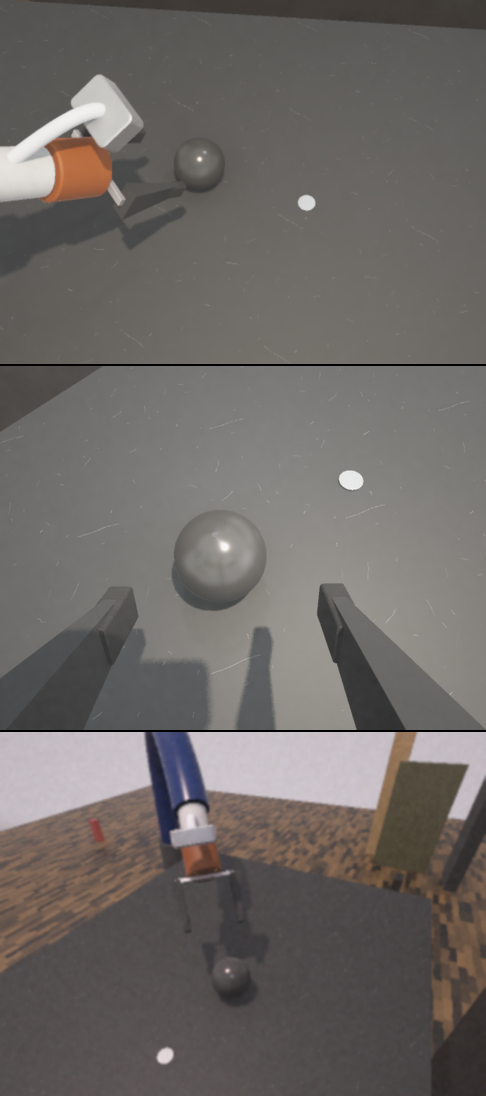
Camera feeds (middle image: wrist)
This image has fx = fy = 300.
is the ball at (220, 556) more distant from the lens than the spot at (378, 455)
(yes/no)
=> no
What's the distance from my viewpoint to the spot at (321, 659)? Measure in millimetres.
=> 214
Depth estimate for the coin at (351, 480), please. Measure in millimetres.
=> 276
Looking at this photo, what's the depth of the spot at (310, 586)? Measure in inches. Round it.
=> 9
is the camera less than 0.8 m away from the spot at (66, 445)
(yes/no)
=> yes
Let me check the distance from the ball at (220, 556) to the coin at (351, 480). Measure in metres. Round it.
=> 0.16
